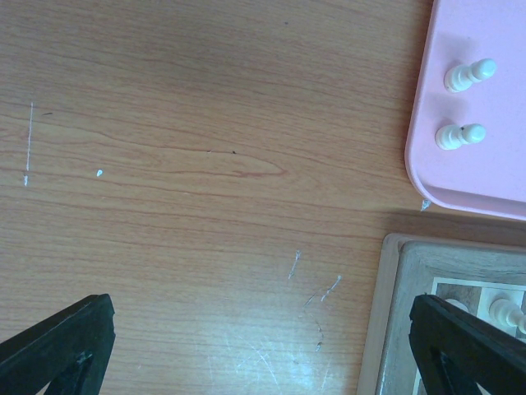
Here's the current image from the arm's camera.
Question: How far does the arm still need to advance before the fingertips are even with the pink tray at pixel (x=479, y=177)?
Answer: 12.7 cm.

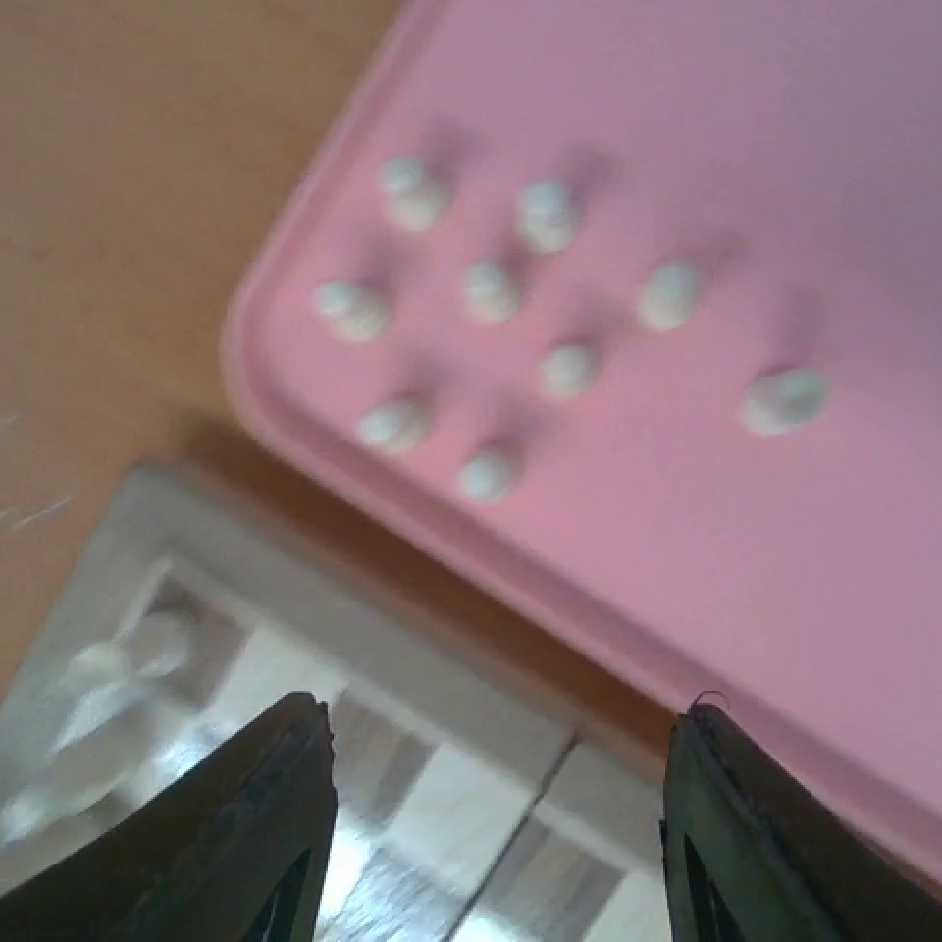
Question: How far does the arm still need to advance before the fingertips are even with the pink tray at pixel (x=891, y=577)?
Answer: 10.7 cm.

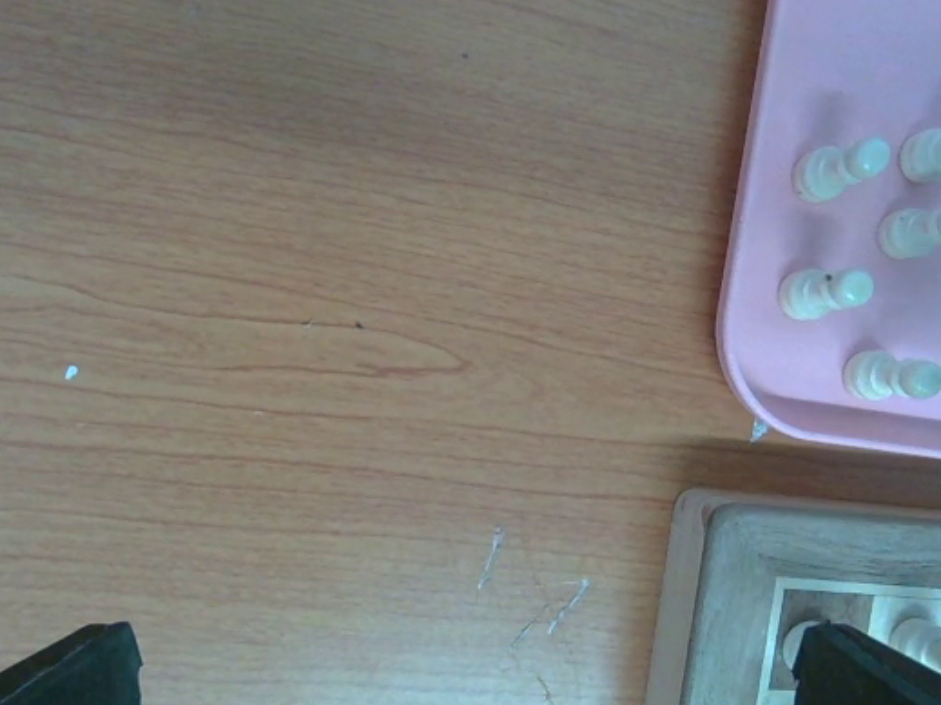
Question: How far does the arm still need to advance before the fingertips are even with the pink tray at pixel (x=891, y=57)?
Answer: 17.5 cm.

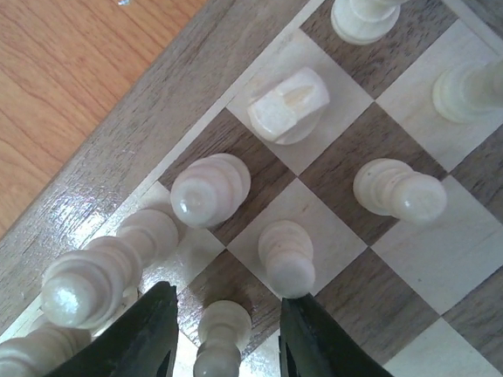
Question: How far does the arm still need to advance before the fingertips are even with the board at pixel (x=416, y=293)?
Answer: 0.6 cm.

